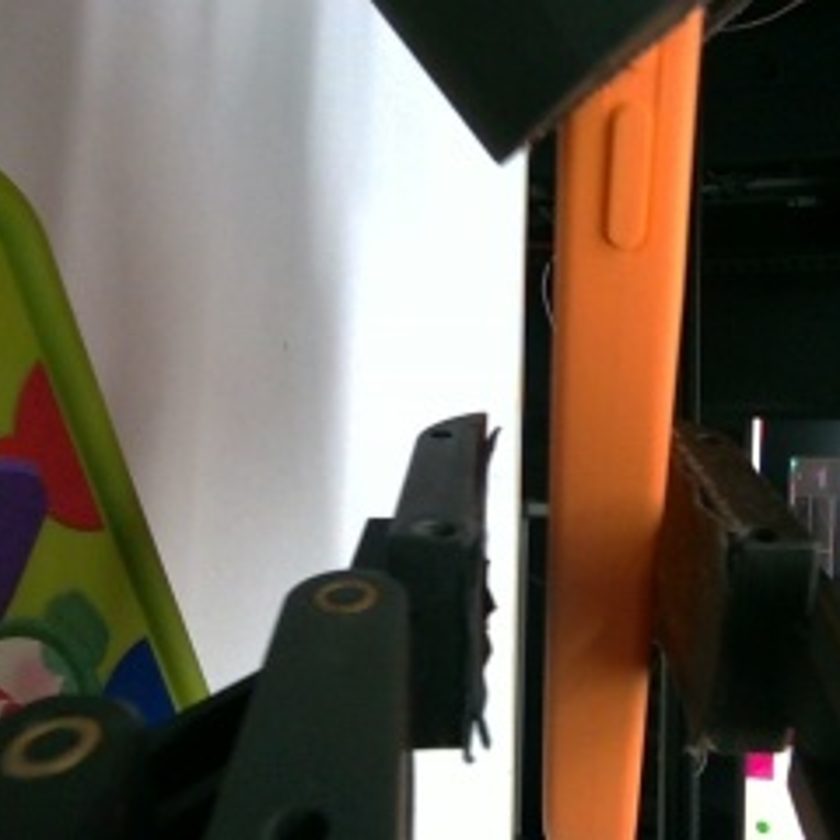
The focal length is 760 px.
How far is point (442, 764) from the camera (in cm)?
31.2
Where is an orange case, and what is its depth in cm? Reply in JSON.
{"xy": [624, 173], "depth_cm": 7.4}
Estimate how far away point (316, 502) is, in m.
0.206
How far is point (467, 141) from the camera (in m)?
0.335
